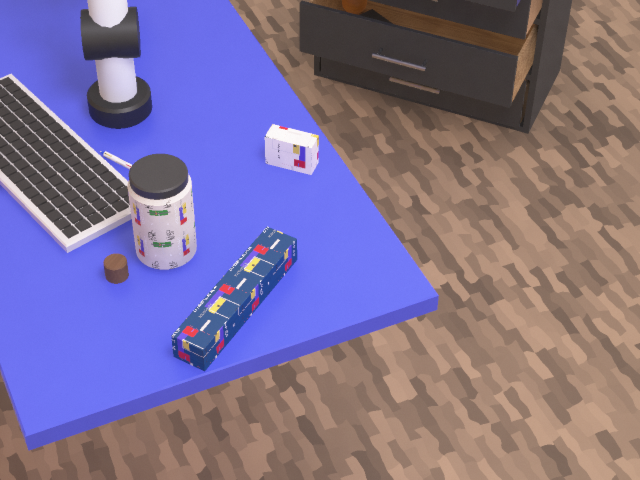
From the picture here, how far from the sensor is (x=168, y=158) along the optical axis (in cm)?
154.2

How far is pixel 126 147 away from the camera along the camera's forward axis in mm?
1762

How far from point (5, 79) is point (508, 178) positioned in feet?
4.954

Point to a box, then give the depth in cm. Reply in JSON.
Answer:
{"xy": [234, 299], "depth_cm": 150.8}

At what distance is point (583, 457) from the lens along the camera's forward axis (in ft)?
8.108

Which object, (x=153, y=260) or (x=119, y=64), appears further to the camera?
(x=119, y=64)

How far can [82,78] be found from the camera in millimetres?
1872

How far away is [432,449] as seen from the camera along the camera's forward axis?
8.143 ft

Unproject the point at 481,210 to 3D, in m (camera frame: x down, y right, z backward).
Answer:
(-0.069, 0.376, -2.966)

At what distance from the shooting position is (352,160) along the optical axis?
10.132ft

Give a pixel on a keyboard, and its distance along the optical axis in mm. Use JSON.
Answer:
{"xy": [56, 171], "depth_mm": 1705}

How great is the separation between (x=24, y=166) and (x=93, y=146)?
105mm

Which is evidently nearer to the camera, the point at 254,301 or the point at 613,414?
the point at 254,301

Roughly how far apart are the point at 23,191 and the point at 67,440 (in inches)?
37.10

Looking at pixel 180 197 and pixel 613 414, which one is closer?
pixel 180 197

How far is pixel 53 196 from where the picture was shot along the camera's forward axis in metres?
1.665

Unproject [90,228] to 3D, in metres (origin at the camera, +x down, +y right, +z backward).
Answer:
(-0.015, -0.293, -1.628)

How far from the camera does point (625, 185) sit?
3.032m

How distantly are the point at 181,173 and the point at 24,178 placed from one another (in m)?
0.283
